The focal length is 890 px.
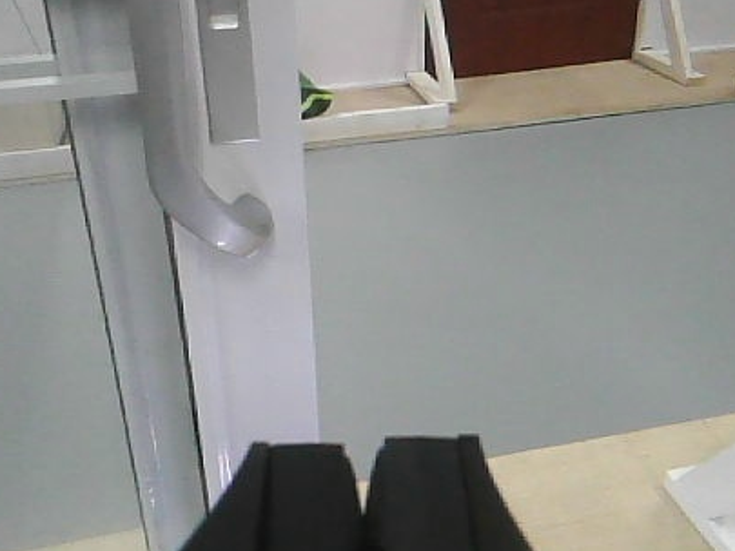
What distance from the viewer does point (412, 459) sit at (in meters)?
0.104

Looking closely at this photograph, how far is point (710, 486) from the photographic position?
1287 millimetres

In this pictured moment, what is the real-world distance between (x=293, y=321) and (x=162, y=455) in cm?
12.2

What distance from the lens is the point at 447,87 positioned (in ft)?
9.653

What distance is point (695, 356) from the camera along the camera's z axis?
68.56 inches

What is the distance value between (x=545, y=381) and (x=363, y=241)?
652 millimetres

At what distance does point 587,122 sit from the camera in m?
2.915

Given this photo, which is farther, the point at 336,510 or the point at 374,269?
the point at 374,269

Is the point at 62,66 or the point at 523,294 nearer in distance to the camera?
the point at 62,66

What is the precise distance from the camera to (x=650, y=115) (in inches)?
116.84

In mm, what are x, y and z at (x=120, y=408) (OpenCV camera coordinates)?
(-152, 83, 560)

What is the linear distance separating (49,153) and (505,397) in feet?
4.073

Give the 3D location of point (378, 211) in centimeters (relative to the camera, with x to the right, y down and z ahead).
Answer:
(3.2, -16.4, 229.4)

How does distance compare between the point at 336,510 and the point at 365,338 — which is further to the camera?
the point at 365,338

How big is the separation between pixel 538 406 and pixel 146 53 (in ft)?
4.112

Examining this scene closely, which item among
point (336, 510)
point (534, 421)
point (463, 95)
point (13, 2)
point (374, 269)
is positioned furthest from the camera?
point (463, 95)

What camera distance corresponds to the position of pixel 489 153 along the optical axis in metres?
2.671

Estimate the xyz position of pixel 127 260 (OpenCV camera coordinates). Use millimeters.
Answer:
(-135, -9, 511)

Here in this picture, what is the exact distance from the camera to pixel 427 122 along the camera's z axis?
111.54 inches

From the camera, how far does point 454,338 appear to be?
1783 millimetres

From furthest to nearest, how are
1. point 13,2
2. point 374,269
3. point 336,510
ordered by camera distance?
1. point 374,269
2. point 13,2
3. point 336,510

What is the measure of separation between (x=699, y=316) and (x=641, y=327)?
13.9 centimetres

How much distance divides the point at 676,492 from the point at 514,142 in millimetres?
1566
